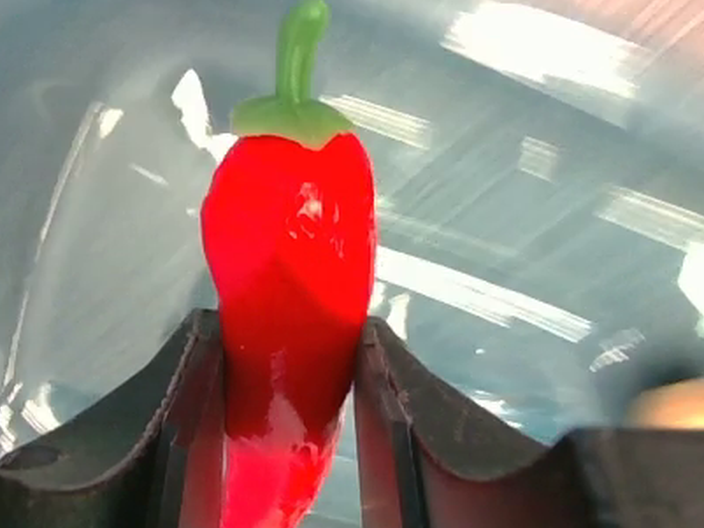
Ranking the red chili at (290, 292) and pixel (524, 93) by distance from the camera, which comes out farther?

pixel (524, 93)

